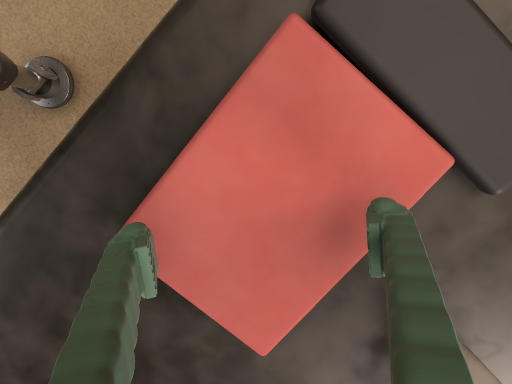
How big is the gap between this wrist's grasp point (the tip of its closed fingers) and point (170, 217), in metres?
0.075

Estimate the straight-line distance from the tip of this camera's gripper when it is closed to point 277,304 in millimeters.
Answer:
74

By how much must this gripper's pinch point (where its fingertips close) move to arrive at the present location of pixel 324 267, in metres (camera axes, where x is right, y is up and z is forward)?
(0.051, -0.028, 0.033)

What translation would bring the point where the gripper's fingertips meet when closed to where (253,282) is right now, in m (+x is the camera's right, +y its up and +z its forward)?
(-0.005, -0.041, 0.038)

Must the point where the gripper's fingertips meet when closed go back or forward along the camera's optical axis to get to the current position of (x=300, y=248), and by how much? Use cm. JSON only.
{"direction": "forward", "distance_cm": 3.1}

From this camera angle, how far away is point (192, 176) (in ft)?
0.831

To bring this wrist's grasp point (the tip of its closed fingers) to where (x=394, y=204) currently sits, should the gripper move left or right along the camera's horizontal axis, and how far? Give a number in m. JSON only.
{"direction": "right", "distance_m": 0.082}

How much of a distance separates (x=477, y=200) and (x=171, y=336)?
11.37 inches

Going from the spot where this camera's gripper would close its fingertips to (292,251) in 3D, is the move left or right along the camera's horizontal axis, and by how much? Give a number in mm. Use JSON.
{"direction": "right", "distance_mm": 26}

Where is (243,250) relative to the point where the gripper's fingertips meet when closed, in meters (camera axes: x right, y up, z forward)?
(-0.012, -0.014, 0.032)

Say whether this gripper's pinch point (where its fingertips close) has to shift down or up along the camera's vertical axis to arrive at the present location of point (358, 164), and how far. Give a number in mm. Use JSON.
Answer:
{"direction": "up", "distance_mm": 51}

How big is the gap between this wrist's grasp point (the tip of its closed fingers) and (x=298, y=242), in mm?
43

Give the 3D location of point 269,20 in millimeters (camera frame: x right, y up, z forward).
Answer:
(10, 128, 252)

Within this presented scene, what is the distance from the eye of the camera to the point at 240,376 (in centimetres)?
31.7

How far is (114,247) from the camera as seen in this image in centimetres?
20.0

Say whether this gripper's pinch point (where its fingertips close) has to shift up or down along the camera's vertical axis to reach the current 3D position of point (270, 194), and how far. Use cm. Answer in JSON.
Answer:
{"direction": "up", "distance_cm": 2.9}

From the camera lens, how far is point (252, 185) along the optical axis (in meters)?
0.253

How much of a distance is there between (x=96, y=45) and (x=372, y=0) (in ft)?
1.958

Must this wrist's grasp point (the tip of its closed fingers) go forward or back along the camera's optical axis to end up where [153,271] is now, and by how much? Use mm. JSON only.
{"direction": "back", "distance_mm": 33}
